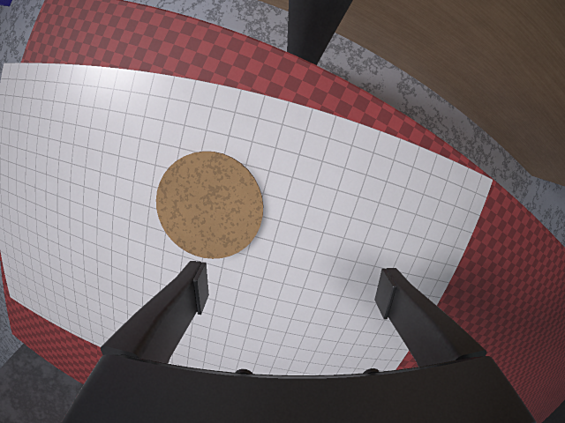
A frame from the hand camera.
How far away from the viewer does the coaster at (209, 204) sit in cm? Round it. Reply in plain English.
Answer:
Looks like 25cm.
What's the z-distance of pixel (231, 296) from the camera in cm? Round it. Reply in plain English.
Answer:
Maybe 29cm.
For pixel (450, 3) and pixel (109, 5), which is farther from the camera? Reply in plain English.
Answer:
The more distant is pixel (450, 3).
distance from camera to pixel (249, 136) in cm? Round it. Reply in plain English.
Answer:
About 24cm from the camera.
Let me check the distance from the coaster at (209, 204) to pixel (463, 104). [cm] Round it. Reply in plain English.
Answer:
106cm or so.
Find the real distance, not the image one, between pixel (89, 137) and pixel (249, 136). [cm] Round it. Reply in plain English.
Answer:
Close to 17cm.
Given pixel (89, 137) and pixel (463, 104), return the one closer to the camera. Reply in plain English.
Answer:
Should be pixel (89, 137).
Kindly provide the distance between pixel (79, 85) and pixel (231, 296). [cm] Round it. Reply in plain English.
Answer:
approx 28cm
